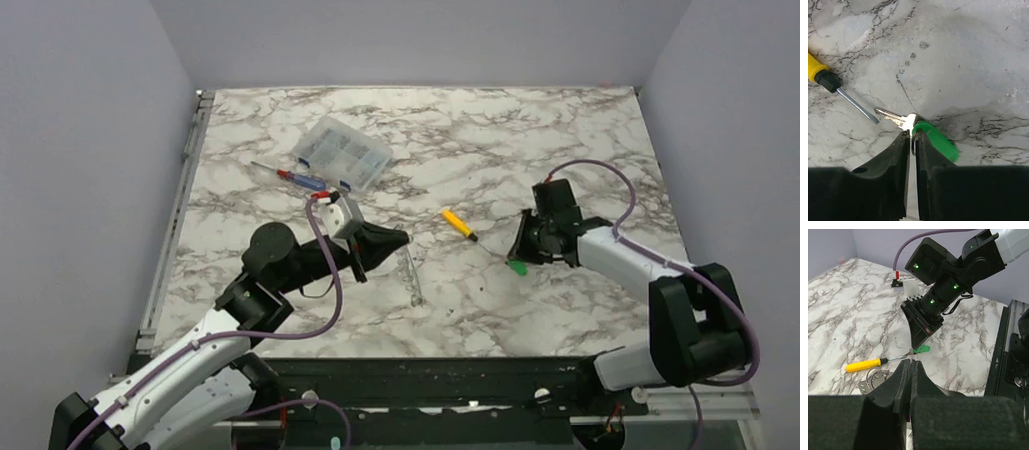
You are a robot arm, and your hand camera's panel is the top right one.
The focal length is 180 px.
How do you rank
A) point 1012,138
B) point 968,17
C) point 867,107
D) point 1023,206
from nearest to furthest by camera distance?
point 1023,206 → point 968,17 → point 1012,138 → point 867,107

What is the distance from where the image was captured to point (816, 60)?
16.8 centimetres

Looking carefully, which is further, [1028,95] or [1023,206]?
[1028,95]

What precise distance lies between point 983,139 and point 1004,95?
0.041 meters

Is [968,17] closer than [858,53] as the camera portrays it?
Yes

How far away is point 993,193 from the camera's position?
1.16 inches

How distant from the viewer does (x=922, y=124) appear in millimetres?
155

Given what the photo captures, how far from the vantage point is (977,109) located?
0.459ft

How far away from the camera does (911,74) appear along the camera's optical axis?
14.6cm

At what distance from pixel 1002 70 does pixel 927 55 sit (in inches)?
2.12

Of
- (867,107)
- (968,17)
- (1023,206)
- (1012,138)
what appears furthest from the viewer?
(867,107)

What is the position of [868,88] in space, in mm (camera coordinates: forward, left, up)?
(164, 46, 20)

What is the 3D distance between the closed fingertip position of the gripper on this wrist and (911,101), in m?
0.029

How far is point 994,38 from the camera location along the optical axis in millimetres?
118

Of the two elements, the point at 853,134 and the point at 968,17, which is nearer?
the point at 968,17

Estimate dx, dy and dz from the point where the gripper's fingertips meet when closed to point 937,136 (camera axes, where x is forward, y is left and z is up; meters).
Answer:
(0.004, -0.020, -0.001)

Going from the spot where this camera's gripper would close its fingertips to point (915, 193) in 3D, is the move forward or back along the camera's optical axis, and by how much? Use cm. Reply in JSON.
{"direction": "forward", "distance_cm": 5.0}

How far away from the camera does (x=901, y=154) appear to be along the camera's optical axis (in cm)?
10.0

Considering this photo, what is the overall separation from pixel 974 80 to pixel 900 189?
0.090 m

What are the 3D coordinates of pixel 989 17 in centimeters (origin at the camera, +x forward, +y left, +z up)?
(11.4, -4.6, 6.0)

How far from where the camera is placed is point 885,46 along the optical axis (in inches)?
5.63

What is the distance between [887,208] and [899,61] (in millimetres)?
110

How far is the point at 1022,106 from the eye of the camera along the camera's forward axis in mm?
129

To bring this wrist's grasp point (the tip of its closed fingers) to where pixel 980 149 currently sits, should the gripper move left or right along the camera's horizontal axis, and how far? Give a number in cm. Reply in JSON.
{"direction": "right", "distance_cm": 5.8}

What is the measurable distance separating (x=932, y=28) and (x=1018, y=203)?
0.404ft

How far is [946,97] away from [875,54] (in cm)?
6.7

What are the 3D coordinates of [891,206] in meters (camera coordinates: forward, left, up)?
(0.072, 0.011, -0.039)
